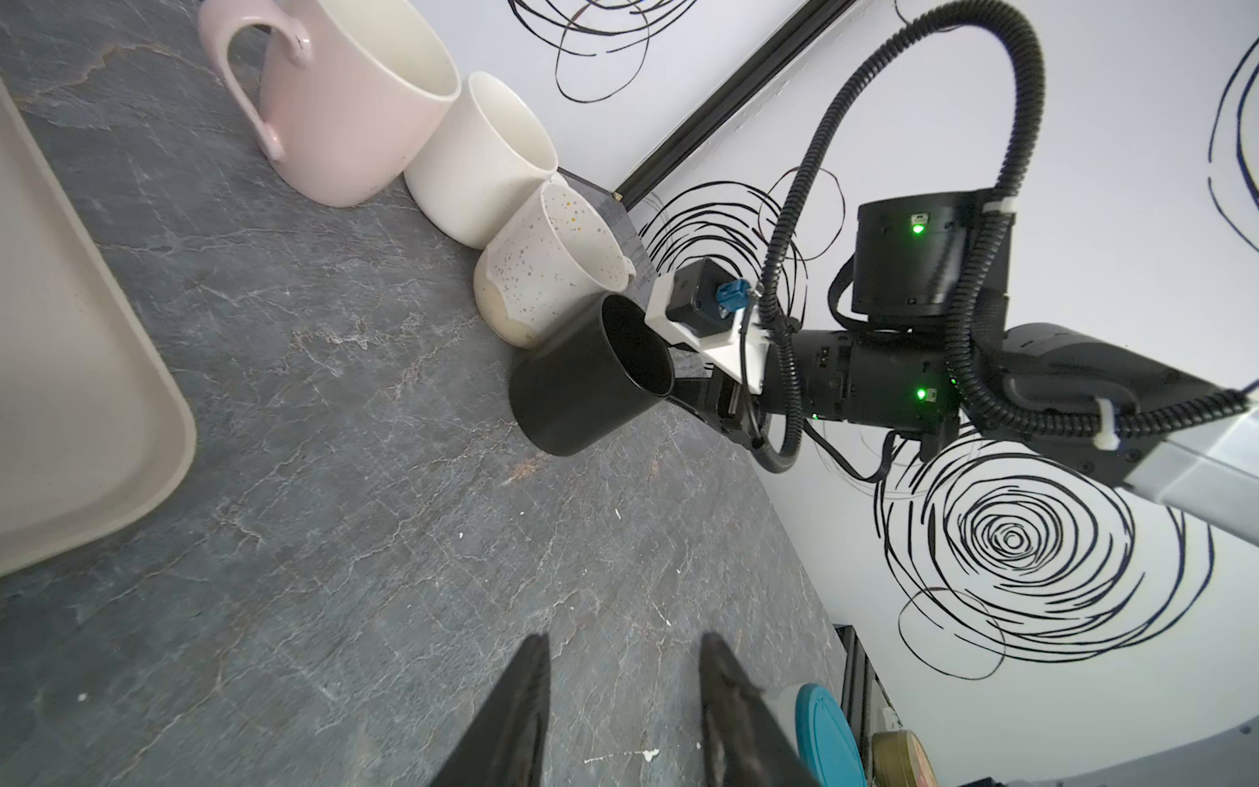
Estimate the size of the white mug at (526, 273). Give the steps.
Real span ~ 12.0 cm
Edge pixels: (477, 305), (605, 223)
Apparent span = sqrt((605 - 477)**2 + (305 - 223)**2) = 152 px
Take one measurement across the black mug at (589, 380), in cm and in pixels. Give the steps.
Real span ~ 7.8 cm
Edge pixels: (556, 330), (619, 425)
Apparent span = sqrt((619 - 556)**2 + (425 - 330)**2) = 114 px
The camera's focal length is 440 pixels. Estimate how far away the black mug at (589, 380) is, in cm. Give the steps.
Depth = focal length * real span / apparent span = 440 * 7.8 / 114 = 30.1 cm
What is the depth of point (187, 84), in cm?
24.0
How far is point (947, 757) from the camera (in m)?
0.615
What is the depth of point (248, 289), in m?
0.219
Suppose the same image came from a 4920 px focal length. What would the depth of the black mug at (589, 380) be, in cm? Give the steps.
Depth = focal length * real span / apparent span = 4920 * 7.8 / 114 = 336.6 cm
